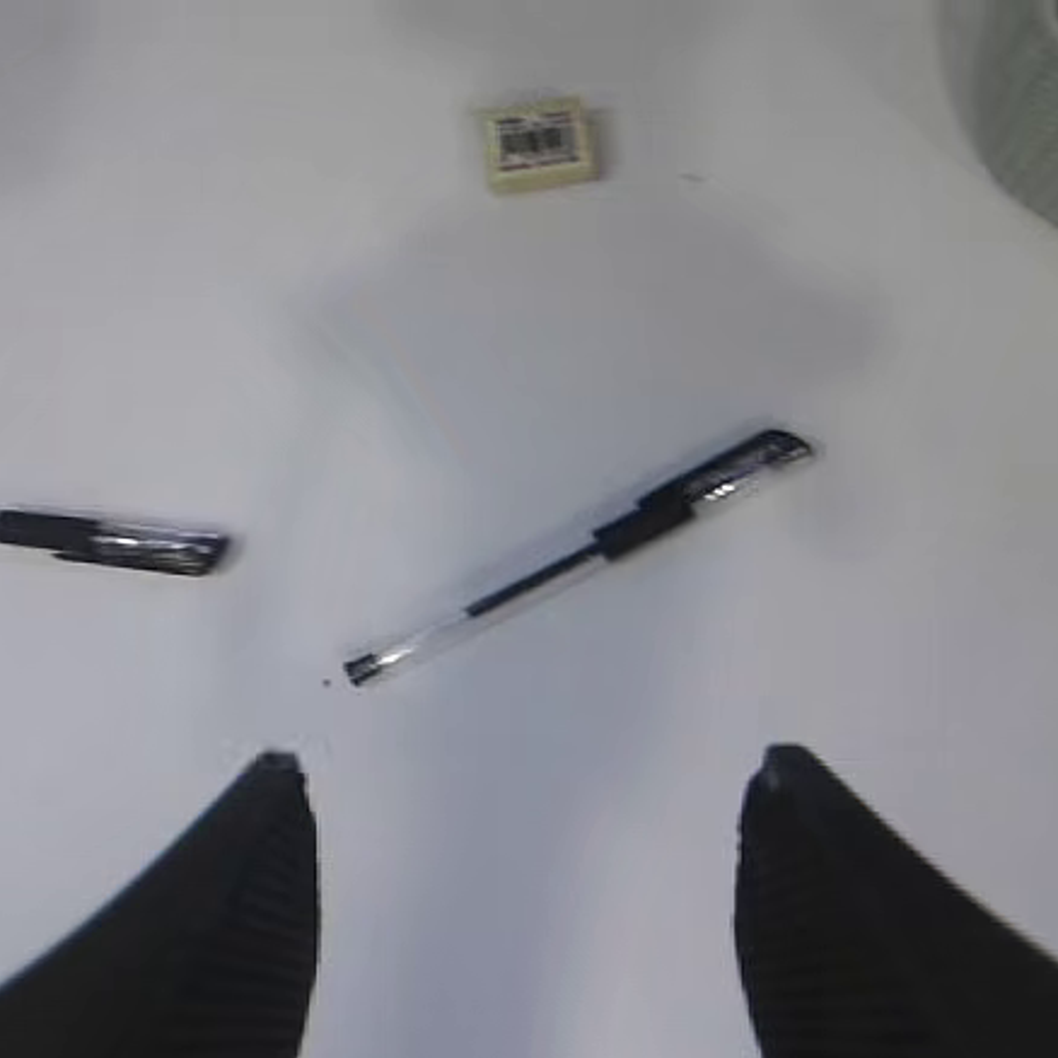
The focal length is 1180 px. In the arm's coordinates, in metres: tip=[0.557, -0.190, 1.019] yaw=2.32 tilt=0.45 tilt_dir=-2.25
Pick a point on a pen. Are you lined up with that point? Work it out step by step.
Pen: pixel (578, 559)
Going straight down, the gripper lands at: (557, 637)
Gap right in the picture: about 0.006 m
Gap up in the picture: about 0.023 m
Picture right, in the arm's axes = (cos(yaw), sin(yaw)) = (cos(2.32), sin(2.32)) = (-0.681, 0.732)
Picture up, in the arm's axes = (-sin(yaw), cos(yaw)) = (-0.732, -0.681)
Move = gap right * picture right + gap up * picture up = 0.006 * (-0.681, 0.732) + 0.023 * (-0.732, -0.681) = (-0.021, -0.011) m
Goal = tip + move = (0.557, -0.190) + (-0.021, -0.011) = (0.536, -0.201) m
Distance to move = sqrt((-0.021)^2 + (-0.011)^2) = 0.024 m
Lined up (within 0.02 m)? 0.024 >= 0.02, so no
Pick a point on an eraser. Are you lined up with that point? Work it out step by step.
Eraser: pixel (544, 138)
Going straight down, the gripper lands at: (557, 637)
Gap right in the picture: about -0.004 m
Gap up in the picture: about 0.148 m
Picture right, in the arm's axes = (cos(yaw), sin(yaw)) = (cos(2.32), sin(2.32)) = (-0.681, 0.732)
Picture up, in the arm's axes = (-sin(yaw), cos(yaw)) = (-0.732, -0.681)
Move = gap right * picture right + gap up * picture up = -0.004 * (-0.681, 0.732) + 0.148 * (-0.732, -0.681) = (-0.106, -0.104) m
Goal = tip + move = (0.557, -0.190) + (-0.106, -0.104) = (0.451, -0.294) m
Distance to move = sqrt((-0.106)^2 + (-0.104)^2) = 0.148 m
Lined up (within 0.02 m)? 0.148 >= 0.02, so no
